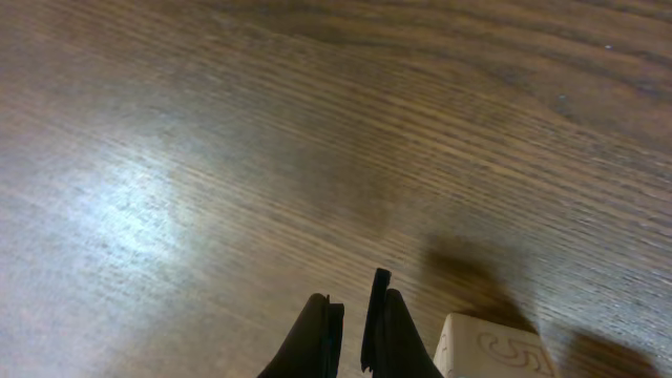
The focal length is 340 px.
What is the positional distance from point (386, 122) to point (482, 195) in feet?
0.122

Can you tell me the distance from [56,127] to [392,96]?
0.457 ft

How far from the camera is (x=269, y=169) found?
0.398 feet

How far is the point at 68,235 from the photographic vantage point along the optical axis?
0.505ft

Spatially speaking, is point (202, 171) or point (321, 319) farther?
point (202, 171)

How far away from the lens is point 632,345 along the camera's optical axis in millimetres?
104

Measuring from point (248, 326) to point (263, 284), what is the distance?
22mm

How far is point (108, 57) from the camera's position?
5.02 inches

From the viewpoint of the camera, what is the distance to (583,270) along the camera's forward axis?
0.102 meters

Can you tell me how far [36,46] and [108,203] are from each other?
0.068 meters

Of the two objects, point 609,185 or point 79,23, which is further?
point 79,23

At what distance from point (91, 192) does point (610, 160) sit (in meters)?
0.188

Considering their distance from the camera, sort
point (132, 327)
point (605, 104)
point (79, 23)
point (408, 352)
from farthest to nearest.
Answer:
1. point (132, 327)
2. point (79, 23)
3. point (605, 104)
4. point (408, 352)

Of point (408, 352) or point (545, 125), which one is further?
point (545, 125)

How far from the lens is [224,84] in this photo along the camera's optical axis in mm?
118

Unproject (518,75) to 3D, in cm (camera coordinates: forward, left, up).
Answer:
(9.5, -5.2, 3.2)

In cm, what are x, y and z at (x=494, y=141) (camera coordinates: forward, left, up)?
(10.1, -4.8, 1.4)

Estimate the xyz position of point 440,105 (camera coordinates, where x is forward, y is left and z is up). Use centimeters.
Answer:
(10.2, -3.2, 2.5)

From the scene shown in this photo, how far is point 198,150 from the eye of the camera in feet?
0.416

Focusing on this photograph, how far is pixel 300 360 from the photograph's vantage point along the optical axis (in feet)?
0.203

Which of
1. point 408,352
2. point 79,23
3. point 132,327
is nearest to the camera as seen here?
point 408,352

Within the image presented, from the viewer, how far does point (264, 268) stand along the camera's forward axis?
0.131m

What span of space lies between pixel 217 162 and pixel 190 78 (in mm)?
31
